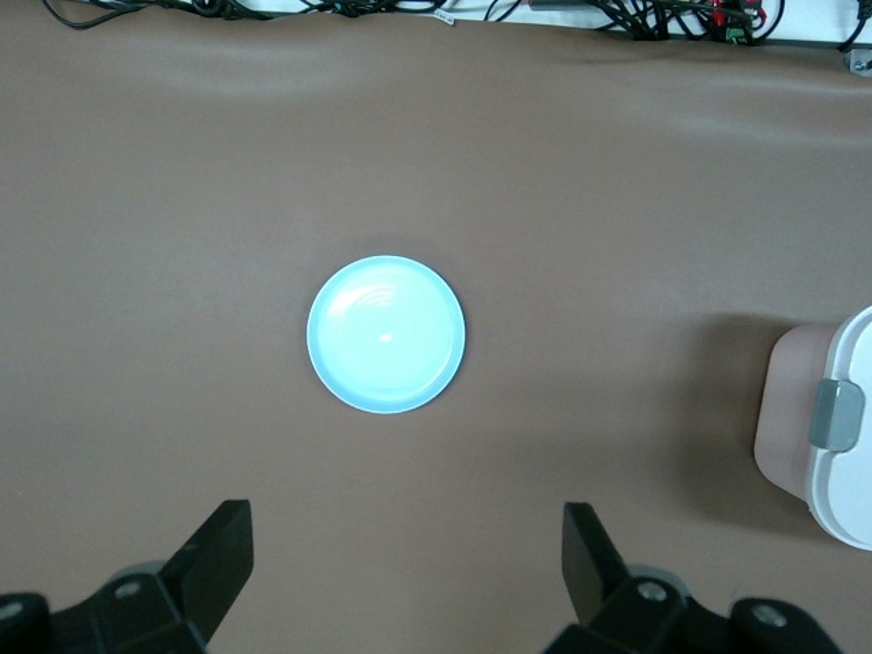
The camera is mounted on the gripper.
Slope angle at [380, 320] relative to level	1°
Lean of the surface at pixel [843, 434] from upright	87°
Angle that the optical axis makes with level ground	90°
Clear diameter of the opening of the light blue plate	17 cm
